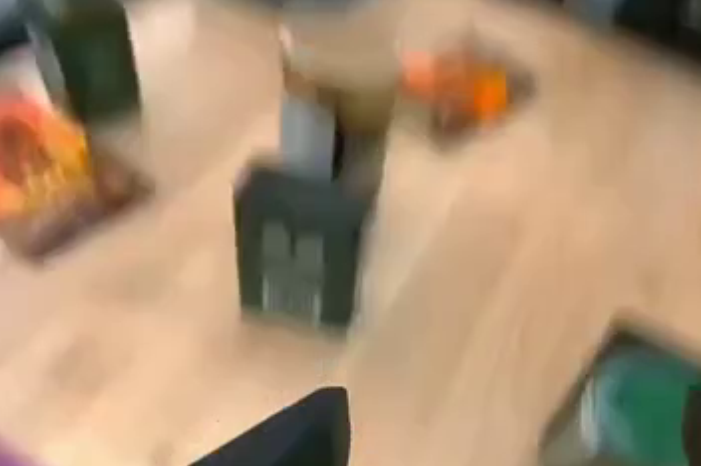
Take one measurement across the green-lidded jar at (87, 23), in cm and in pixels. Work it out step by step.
Real size ~ 5.1 cm
Opposite edges: (33, 41), (124, 12)
Size in the image = sqrt((124 - 33)**2 + (41 - 12)**2) = 96 px
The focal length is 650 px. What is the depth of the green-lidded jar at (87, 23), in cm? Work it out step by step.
Distance from the camera = focal length * real size / size in the image = 650 * 5.1 / 96 = 34.5 cm
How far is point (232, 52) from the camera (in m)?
0.468
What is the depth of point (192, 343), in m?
0.319
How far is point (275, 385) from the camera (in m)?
0.315
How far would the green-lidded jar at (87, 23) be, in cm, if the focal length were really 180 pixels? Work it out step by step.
Distance from the camera = focal length * real size / size in the image = 180 * 5.1 / 96 = 9.6 cm
